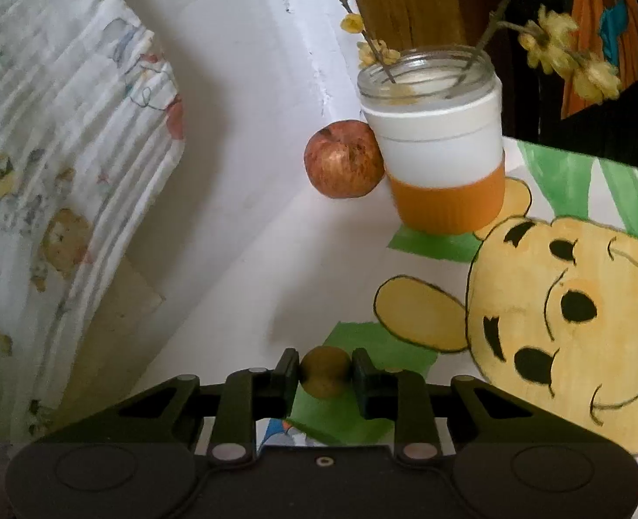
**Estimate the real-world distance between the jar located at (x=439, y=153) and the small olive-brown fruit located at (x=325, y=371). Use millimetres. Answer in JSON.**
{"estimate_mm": 126}

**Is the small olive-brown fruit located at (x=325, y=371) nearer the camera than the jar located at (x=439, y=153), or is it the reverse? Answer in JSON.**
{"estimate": "small olive-brown fruit"}

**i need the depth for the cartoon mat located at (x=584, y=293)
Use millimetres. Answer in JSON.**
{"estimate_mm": 144}

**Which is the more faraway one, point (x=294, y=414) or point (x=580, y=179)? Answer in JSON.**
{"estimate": "point (x=580, y=179)"}

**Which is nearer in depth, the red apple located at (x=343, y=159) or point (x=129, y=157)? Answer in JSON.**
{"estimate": "point (x=129, y=157)"}

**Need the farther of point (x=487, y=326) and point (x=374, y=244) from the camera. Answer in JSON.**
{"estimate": "point (x=374, y=244)"}

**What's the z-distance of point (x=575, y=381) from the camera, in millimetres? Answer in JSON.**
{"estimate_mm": 118}

